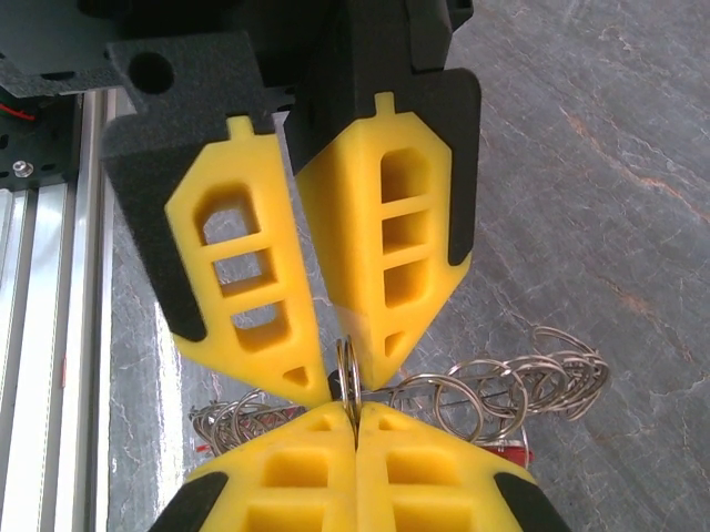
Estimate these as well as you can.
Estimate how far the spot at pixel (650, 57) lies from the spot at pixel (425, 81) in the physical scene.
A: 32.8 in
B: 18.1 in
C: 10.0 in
B
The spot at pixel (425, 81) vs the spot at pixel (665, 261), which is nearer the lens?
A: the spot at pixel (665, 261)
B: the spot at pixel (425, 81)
B
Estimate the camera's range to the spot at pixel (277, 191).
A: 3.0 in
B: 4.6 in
A
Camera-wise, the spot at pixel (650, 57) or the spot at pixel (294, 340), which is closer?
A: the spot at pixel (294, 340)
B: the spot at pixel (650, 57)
A
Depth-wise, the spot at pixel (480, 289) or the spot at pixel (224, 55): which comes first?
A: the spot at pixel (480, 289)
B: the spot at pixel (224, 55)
B
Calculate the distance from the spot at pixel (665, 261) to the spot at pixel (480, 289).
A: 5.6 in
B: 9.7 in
A
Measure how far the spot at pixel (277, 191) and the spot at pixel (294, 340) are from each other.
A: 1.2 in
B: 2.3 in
A
